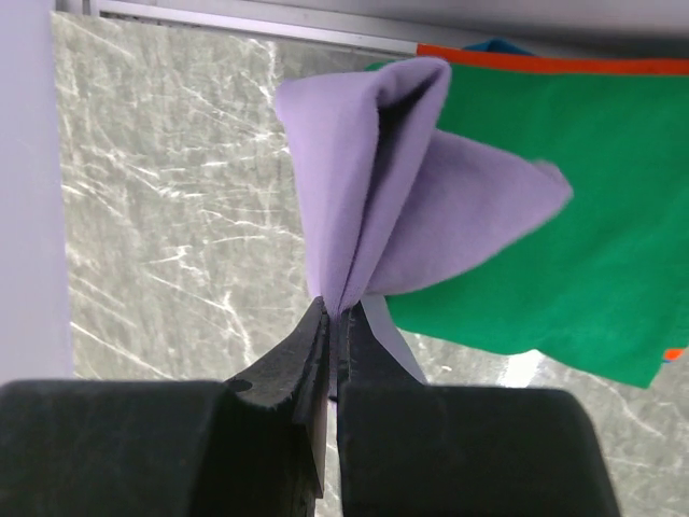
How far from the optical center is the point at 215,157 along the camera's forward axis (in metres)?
0.392

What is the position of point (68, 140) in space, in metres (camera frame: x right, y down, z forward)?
(-0.286, -0.116, 0.420)

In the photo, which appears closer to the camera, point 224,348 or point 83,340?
point 224,348

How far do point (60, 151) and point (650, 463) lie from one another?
64.6 cm

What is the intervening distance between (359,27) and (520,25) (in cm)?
12.5

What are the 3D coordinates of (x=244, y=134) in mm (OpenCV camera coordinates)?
(-97, -110, 379)

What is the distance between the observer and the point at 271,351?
0.096 meters

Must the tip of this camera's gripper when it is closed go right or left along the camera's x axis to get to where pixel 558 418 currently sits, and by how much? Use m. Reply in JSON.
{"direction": "right", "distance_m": 0.021}

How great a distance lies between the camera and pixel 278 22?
1.175 ft

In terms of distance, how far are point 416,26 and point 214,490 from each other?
1.210 feet

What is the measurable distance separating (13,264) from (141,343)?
0.145m

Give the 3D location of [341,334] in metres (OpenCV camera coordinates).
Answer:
(-0.003, 0.020, 0.108)

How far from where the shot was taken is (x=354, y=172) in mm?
122

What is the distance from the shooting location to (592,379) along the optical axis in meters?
0.376

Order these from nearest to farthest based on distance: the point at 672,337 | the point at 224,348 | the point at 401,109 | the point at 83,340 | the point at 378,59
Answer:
1. the point at 401,109
2. the point at 672,337
3. the point at 378,59
4. the point at 224,348
5. the point at 83,340

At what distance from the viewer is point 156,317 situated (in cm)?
45.8

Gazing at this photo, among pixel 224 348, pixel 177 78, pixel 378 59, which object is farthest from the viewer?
pixel 224 348

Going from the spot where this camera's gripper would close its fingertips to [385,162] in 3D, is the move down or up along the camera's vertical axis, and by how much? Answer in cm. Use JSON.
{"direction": "up", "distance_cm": 4.6}

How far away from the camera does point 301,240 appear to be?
0.397 m

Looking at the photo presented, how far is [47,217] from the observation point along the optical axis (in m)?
0.429

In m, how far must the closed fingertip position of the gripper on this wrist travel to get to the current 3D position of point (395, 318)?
0.191

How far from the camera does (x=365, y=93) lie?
0.118 m

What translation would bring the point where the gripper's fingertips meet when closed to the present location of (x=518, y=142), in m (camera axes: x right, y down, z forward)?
(0.118, -0.096, 0.138)

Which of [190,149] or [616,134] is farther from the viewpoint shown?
[190,149]

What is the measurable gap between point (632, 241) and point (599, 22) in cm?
15.1

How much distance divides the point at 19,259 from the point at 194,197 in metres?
0.184

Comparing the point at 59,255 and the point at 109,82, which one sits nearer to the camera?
the point at 109,82
